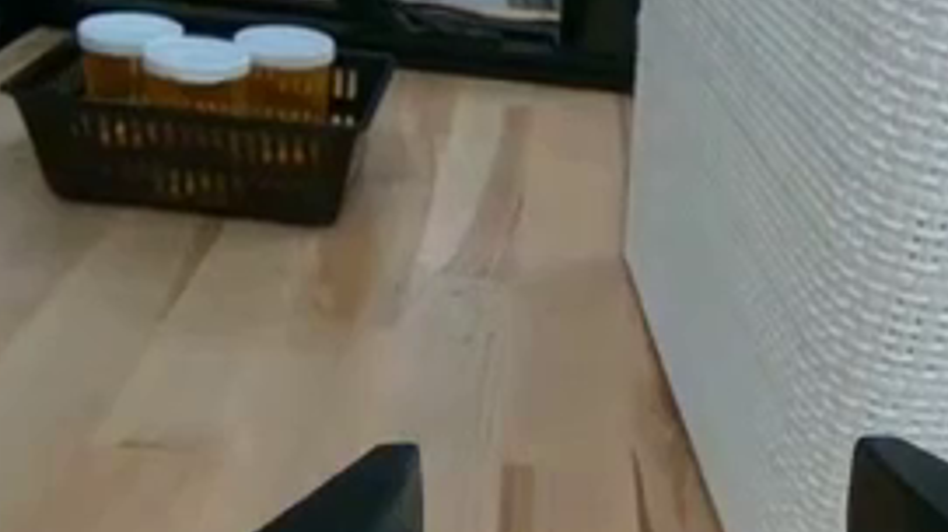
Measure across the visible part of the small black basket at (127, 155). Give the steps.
Real size: about 13.9 cm
Opposite edges: (24, 128), (353, 140)
Size in the image = sqrt((353 - 24)^2 + (140 - 128)^2) = 329 px
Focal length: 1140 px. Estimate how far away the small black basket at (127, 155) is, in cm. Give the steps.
Depth = focal length * real size / size in the image = 1140 * 13.9 / 329 = 48.2 cm
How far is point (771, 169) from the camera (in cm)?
28.1
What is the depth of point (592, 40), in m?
0.74
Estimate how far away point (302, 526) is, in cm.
8.5
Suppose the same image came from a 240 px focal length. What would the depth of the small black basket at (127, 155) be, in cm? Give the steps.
Depth = focal length * real size / size in the image = 240 * 13.9 / 329 = 10.1 cm
